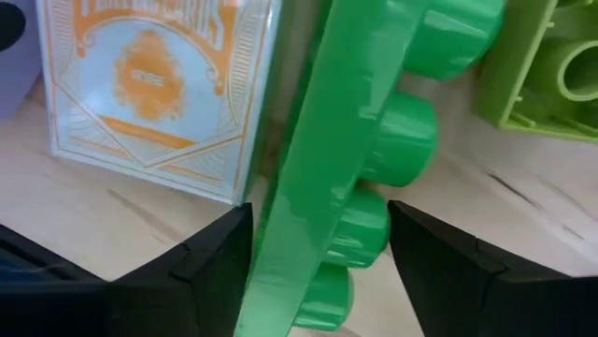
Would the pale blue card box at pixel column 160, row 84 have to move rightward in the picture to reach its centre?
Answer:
Yes
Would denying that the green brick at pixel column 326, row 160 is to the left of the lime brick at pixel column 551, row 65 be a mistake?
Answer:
Yes
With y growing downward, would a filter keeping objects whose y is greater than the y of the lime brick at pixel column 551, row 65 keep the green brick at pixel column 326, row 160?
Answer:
Yes
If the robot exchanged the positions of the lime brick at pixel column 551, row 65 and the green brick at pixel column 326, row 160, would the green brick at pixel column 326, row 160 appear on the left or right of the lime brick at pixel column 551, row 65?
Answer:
Right
